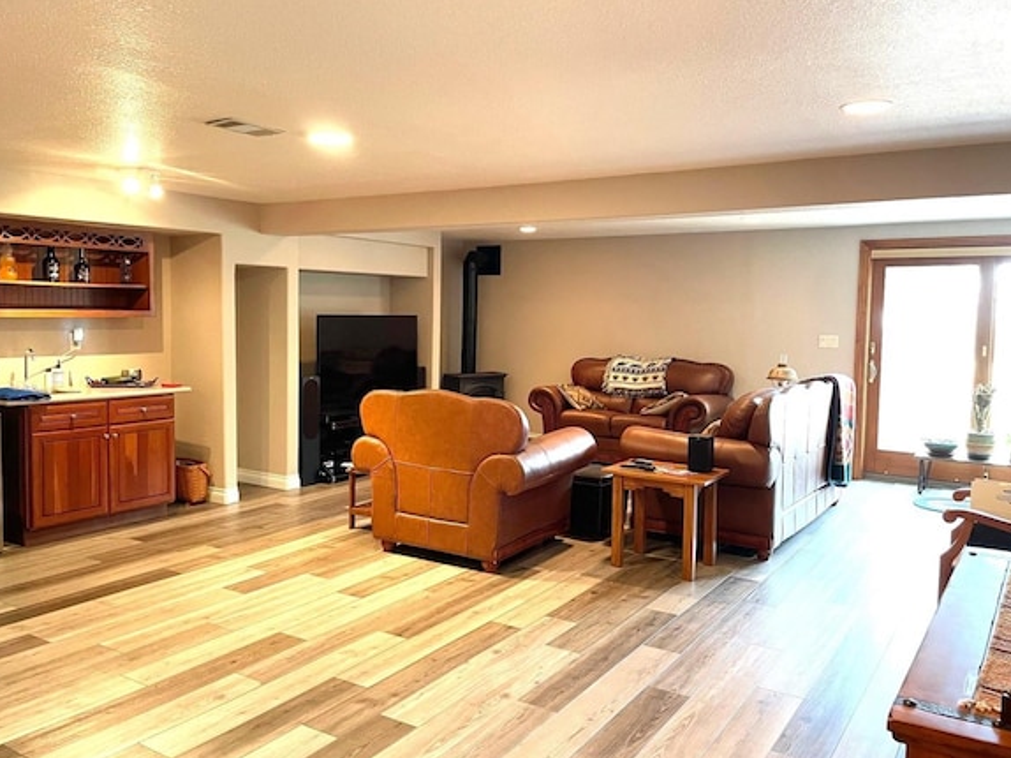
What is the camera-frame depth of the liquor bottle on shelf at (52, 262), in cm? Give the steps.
Edge pixels: (51, 246), (51, 282)
Actual span across the line of sight ≈ 23.7 cm
Span in the image = 282 − 246 = 36 px
Focal length ≈ 820 px
Distance from the camera = focal length × actual span / span in the image = 820 × 23.7 / 36 = 539.8 cm
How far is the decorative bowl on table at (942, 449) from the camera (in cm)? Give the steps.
Edge pixels: (923, 446), (957, 446)
Actual span across the line of sight ≈ 24.6 cm
Span in the image = 957 − 923 = 34 px
Distance from the camera = focal length × actual span / span in the image = 820 × 24.6 / 34 = 593.3 cm
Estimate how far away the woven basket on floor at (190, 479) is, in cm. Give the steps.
Edge pixels: (193, 459), (193, 505)
Actual span across the line of sight ≈ 34.9 cm
Span in the image = 505 − 459 = 46 px
Distance from the camera = focal length × actual span / span in the image = 820 × 34.9 / 46 = 622.1 cm
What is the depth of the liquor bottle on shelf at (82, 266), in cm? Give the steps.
Edge pixels: (82, 248), (81, 283)
Actual span across the line of sight ≈ 23.7 cm
Span in the image = √((82 − 81)² + (283 − 248)²) = 35 px
Distance from the camera = focal length × actual span / span in the image = 820 × 23.7 / 35 = 555.3 cm
